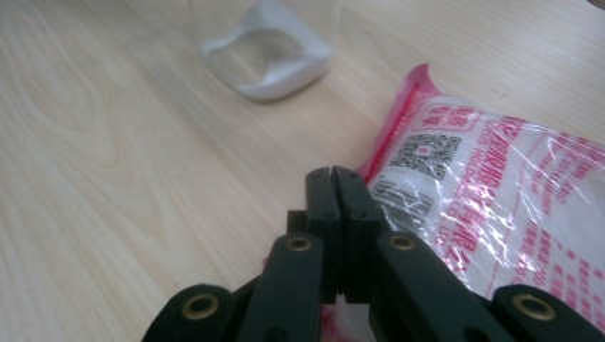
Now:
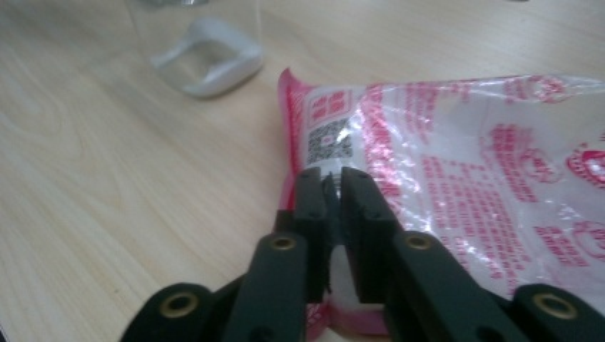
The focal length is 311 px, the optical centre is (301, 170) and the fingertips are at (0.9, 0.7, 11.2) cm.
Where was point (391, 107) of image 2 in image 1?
[522, 152]
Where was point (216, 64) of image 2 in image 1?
[277, 61]
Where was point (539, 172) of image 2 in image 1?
out of view
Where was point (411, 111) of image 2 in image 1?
[546, 169]
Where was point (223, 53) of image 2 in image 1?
[286, 47]
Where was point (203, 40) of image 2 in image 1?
[263, 28]
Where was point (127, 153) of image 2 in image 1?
[167, 160]
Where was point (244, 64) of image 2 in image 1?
[312, 66]
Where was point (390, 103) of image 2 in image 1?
[523, 146]
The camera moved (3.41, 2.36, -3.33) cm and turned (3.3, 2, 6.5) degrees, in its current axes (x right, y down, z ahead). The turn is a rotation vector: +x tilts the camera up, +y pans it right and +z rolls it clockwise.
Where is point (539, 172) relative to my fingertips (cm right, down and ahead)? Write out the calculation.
Match in image 1: out of view, so can't triangulate
Depth by eye ≈ 14.5 cm
Right of the camera = (x − centre x) × depth / focal length = (539 − 301) × 14.5 / 311 = 11.1 cm
Down from the camera = (y − centre y) × depth / focal length = (172 − 170) × 14.5 / 311 = 0.1 cm
From the fingertips = (right, down, depth) − fingertips = (11.1, 0.1, 14.5) − (0.9, 0.7, 11.2) = (10.2, -0.6, 3.3) cm
Would the fingertips close on that exact spot? no
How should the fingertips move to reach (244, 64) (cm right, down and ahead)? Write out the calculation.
Match in image 1: (312, 66)
Lens distortion: small
Without the rotation = (312, 66) rotated by (-3.3, -2, -6.5) degrees = (290, 86)
Parallax in x = 290 − 244 = 46 px
Pixels from centre = 290 − 301 = -11 px
Depth = (focal length × move right − pixels from centre × move ahead) / parallax = (311 × 3.41 − (-11) × (-3.33)) / 46 = (1060.51 − 36.63) / 46 = 1023.88 / 46 = 22.3 cm
Right of the camera = (x − centre x) × depth / focal length = (244 − 301) × 22.3 / 311 = -4.1 cm
Down from the camera = (y − centre y) × depth / focal length = (64 − 170) × 22.3 / 311 = -7.6 cm
From the fingertips = (right, down, depth) − fingertips = (-4.1, -7.6, 22.3) − (0.9, 0.7, 11.2) = (-5.0, -8.3, 11.1) cm
Would the fingertips close on that exact spot? no
